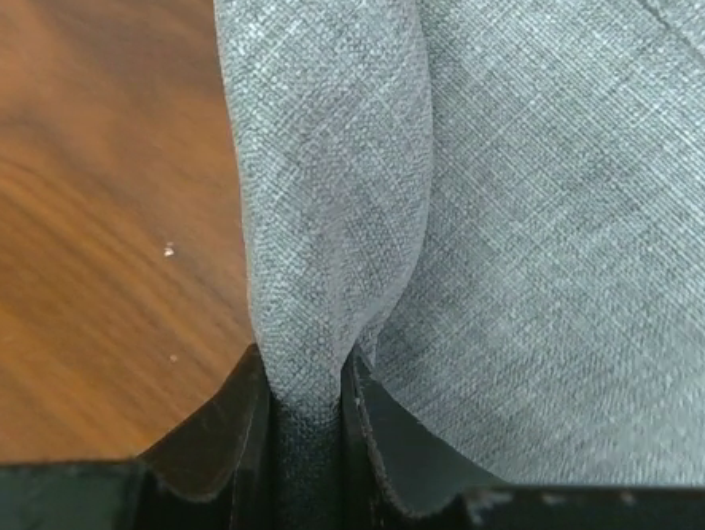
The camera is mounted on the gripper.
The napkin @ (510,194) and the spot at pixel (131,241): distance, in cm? Around 10.4 centimeters, point to point.
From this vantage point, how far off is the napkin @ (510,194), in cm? About 13.5 centimeters from the camera.
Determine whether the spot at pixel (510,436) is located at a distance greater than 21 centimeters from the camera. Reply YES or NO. NO
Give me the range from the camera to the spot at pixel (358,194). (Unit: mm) The depth is 122 millimeters.
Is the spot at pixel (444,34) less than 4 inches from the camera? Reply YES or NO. NO
